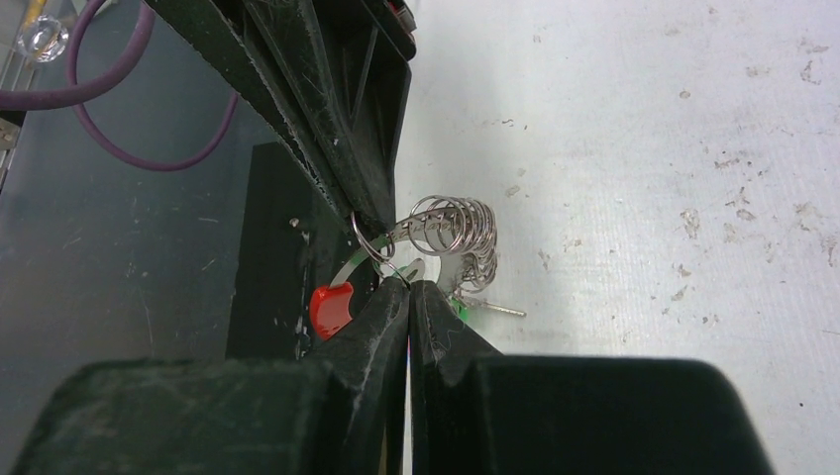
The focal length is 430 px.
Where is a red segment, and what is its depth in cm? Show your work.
Pixel: (331, 297)
Opposite edges: (309, 311), (348, 311)
Apparent span = 348 − 309 = 39 px
True span ≈ 1.6 cm
Depth = focal length × true span / apparent span = 430 × 1.6 / 39 = 17.6 cm
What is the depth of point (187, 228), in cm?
42.2
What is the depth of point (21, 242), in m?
0.494
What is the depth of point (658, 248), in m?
0.291
